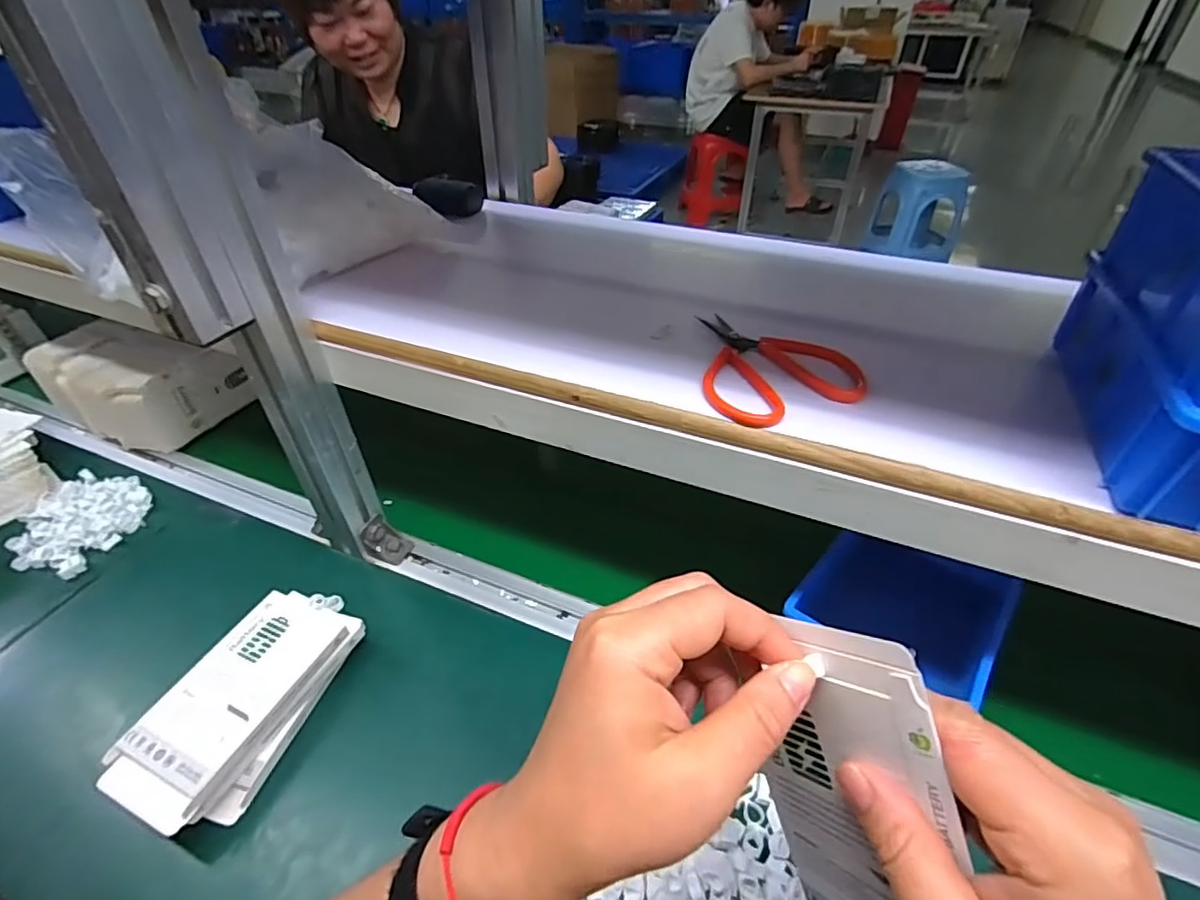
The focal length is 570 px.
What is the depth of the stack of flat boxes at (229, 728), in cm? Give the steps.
Edges: (127, 812), (340, 599)
True span parallel to the image plane ~ 22.2 cm
Apparent span = sqrt((340 - 127)**2 + (812 - 599)**2) = 301 px
Distance from the camera = focal length * true span / apparent span = 570 * 22.2 / 301 = 42.0 cm
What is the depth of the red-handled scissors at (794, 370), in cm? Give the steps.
Edges: (699, 322), (862, 370)
True span parallel to the image plane ~ 11.2 cm
Apparent span = sqrt((862 - 699)**2 + (370 - 322)**2) = 170 px
Distance from the camera = focal length * true span / apparent span = 570 * 11.2 / 170 = 37.6 cm
